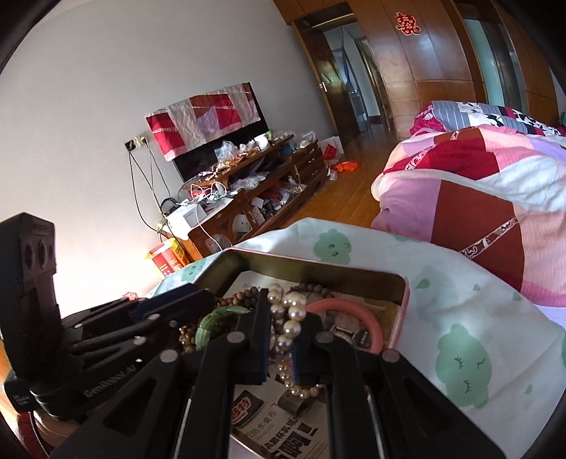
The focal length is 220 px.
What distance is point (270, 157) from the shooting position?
1607mm

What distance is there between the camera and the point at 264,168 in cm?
156.9

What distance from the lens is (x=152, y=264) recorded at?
119.7 cm

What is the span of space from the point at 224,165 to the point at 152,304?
129.0 centimetres

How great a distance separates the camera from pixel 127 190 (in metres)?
1.156

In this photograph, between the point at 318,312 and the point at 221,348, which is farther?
the point at 318,312

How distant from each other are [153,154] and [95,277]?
3.069 feet

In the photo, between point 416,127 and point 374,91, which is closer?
point 416,127

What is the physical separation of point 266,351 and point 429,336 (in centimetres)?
13.6

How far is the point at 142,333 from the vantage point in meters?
0.097

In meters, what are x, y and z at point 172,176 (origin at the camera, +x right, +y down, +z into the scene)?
(-0.730, -0.455, 1.356)

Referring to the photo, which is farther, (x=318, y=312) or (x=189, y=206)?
(x=189, y=206)

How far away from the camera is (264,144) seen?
1.385m

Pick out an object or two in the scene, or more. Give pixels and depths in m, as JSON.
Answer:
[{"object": "pearls", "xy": [290, 314], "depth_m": 0.095}]

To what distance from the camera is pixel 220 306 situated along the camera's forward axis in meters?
0.188

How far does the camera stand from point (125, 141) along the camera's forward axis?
107.0 centimetres

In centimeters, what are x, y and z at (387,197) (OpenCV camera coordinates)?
(23.7, -9.2, 41.3)

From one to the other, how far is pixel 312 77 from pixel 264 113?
1.209 m
